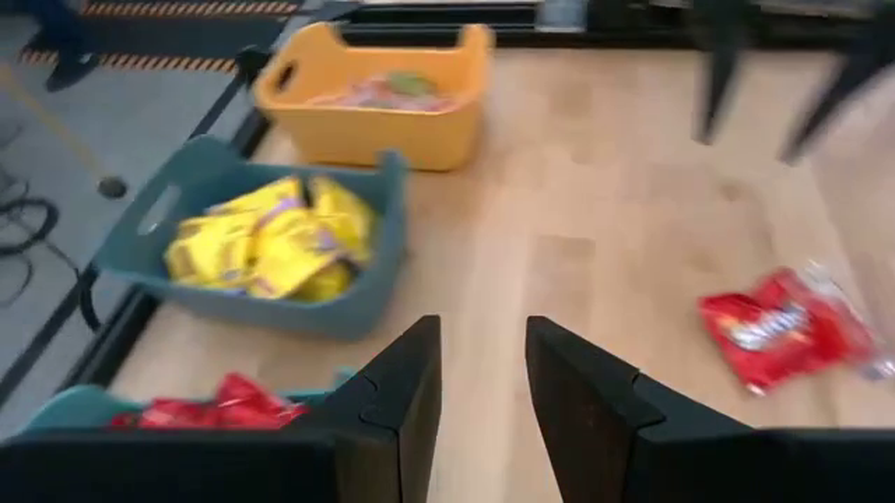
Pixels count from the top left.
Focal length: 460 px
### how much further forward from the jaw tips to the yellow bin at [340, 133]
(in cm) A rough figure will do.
32 centimetres

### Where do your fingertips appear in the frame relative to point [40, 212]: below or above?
below

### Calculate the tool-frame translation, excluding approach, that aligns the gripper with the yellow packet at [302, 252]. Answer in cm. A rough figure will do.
left by 12 centimetres and down by 6 centimetres

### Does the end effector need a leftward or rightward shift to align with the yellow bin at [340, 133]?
left

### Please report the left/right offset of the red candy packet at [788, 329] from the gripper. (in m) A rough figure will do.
right by 0.21 metres

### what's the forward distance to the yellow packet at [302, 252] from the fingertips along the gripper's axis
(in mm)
226 millimetres

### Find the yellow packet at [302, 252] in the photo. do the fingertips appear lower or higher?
lower

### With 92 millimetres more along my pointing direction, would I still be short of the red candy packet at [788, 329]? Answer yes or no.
yes

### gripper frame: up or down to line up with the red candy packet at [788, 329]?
down

